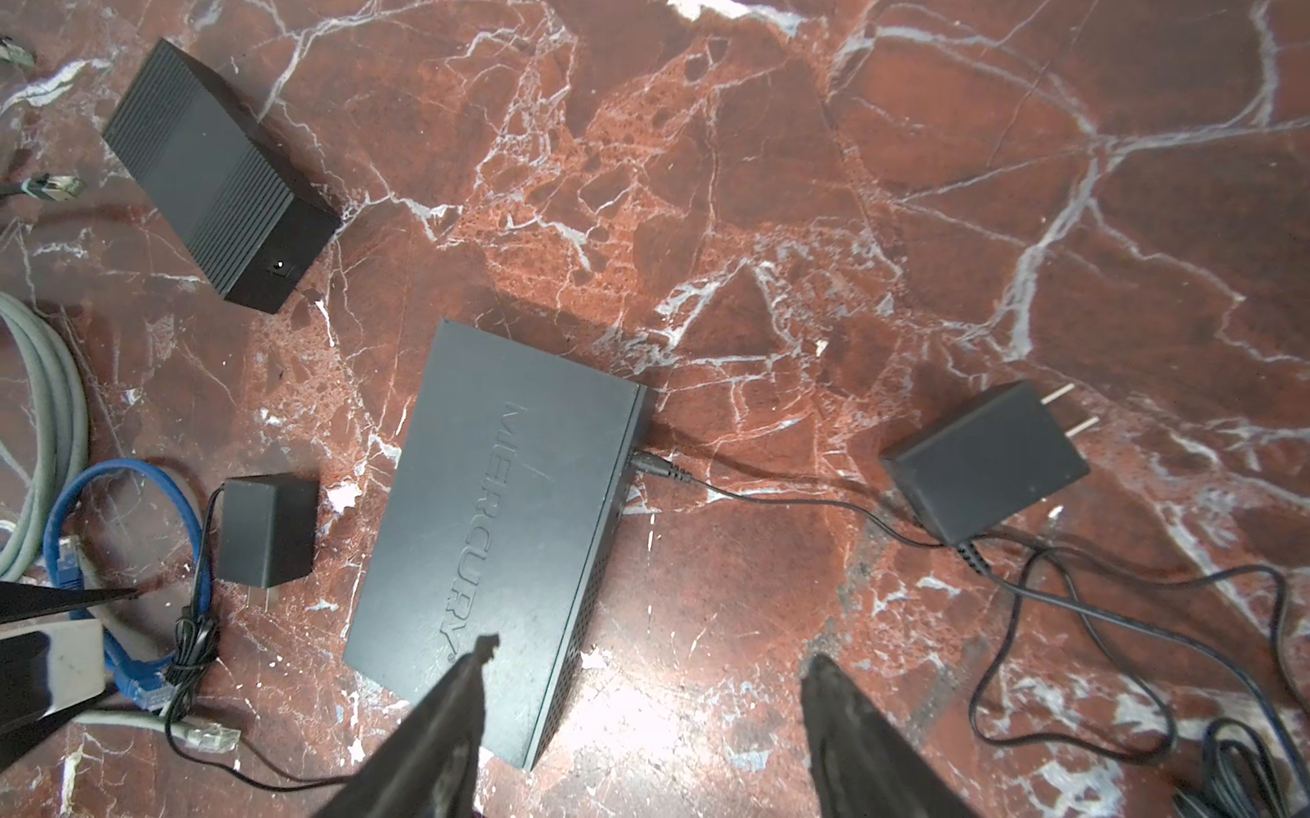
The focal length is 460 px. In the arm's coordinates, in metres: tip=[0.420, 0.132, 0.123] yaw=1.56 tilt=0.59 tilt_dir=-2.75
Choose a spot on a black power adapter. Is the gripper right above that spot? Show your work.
Black power adapter: at (993, 458)
Where the gripper would land: (700, 552)
Offset right in the image ≈ 0.104 m
Offset up in the image ≈ 0.039 m
Image right, in the arm's axes = (cos(yaw), sin(yaw)) = (cos(1.56), sin(1.56)) = (0.011, 1.000)
Image up, in the arm's axes = (-sin(yaw), cos(yaw)) = (-1.000, 0.011)
Move = offset right × image right + offset up × image up = 0.104 × (0.011, 1.000) + 0.039 × (-1.000, 0.011) = (-0.038, 0.104) m
Goal = tip + move = (0.420, 0.132) + (-0.038, 0.104) = (0.382, 0.236) m
Length of the move = √((-0.038)² + 0.104²) = 0.111 m
Lined up (within 0.02 m)? 0.111 ≥ 0.02, so no
